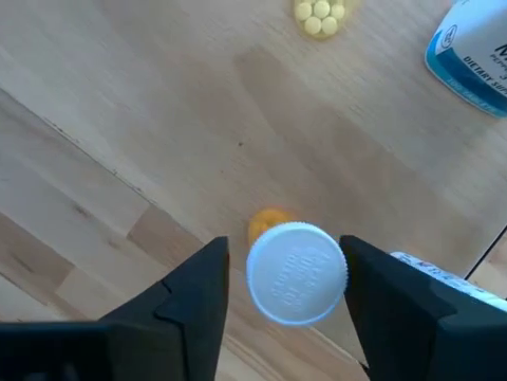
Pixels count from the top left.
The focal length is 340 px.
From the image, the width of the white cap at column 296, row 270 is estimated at 2.5 cm.
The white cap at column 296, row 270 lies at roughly 8.6 cm from the camera.
